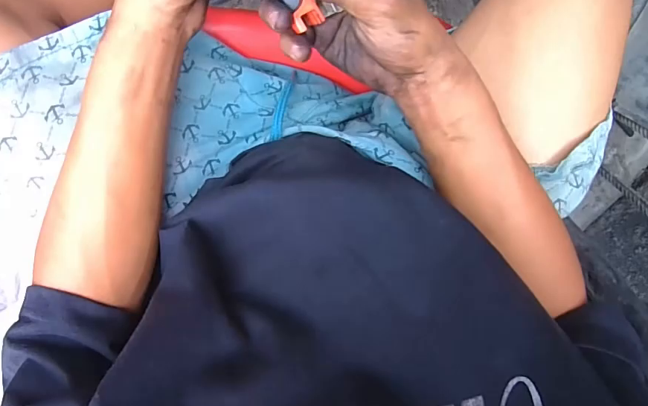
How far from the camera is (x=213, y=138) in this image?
1.081 ft

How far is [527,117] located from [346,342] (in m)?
0.20

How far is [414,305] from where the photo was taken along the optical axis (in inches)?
9.83

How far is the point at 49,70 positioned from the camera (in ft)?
0.84

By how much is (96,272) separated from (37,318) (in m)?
0.05

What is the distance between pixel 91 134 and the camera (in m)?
0.23

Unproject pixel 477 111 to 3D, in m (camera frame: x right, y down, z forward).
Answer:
(0.094, -0.057, 0.266)

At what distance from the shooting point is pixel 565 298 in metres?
0.28

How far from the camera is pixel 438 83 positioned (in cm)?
26.1

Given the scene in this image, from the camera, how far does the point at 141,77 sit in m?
0.23

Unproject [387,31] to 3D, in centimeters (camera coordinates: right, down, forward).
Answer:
(3.5, -9.1, 23.0)

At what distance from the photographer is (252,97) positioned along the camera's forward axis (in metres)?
0.35

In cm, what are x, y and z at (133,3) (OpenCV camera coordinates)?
(-9.6, -10.8, 21.0)

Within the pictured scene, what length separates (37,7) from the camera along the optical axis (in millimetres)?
288
